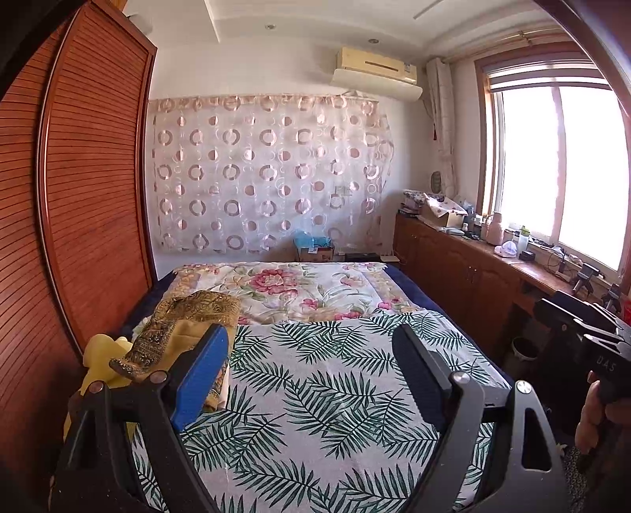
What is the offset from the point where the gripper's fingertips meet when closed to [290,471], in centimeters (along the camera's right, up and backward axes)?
(-2.4, -22.3, -9.3)

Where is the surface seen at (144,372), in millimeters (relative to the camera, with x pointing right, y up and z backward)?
(-246, -159, -276)

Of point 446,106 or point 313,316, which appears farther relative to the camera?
point 446,106

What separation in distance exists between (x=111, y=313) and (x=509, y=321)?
198.0cm

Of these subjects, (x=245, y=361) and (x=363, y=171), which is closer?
(x=245, y=361)

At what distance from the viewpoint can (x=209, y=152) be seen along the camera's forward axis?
174.0 cm

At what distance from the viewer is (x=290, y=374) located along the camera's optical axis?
39.0 cm

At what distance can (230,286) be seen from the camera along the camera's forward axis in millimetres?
1248

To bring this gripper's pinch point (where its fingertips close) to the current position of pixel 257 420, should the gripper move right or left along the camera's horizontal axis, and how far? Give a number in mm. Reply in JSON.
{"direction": "left", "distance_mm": 75}

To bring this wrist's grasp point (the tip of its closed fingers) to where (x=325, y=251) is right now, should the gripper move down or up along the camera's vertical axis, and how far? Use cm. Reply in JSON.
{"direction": "up", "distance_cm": 15.1}

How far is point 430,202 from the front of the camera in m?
1.734

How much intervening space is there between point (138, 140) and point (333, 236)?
172.6cm

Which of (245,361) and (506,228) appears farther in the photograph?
(506,228)

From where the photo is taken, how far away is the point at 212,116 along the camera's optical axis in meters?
1.633

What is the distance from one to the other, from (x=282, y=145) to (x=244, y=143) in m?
0.323

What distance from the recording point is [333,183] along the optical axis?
2026 mm

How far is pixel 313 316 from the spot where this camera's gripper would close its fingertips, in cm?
90.8

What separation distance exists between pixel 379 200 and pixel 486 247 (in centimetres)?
108.5

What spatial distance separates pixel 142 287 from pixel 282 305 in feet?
2.434

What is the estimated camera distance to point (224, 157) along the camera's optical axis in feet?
5.850

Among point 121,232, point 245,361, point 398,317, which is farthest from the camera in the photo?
point 121,232

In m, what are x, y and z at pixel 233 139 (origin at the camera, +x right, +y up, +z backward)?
(-0.628, 1.038, -1.745)

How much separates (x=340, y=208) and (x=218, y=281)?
4.209ft

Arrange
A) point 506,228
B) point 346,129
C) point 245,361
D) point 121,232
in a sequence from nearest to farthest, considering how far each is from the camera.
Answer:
point 245,361, point 121,232, point 506,228, point 346,129

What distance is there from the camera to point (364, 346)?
0.462 meters

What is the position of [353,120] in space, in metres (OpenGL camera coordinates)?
(0.381, 1.271, -1.840)

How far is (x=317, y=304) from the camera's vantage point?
112.6cm
